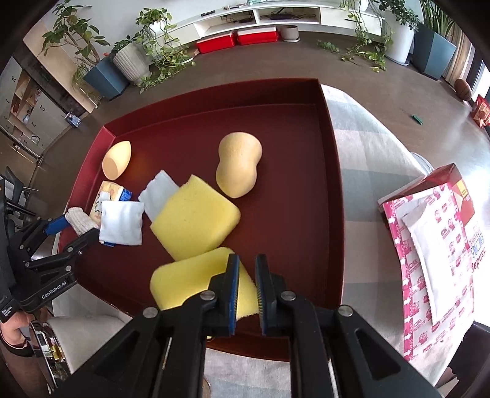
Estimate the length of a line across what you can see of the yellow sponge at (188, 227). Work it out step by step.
Real span ≈ 6.5 cm
Endpoints: (168, 253), (218, 192)
Apparent span = √((218 - 168)² + (253 - 192)²) = 79 px
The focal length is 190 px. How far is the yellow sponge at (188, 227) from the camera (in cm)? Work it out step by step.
Distance = focal length · real span / apparent span = 190 · 6.5 / 79 = 15.6 cm
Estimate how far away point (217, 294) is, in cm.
8.1
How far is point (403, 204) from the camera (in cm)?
9.4
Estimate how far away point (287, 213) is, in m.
0.158
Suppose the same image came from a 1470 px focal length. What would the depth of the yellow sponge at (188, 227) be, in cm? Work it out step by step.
Distance = focal length · real span / apparent span = 1470 · 6.5 / 79 = 120.9 cm
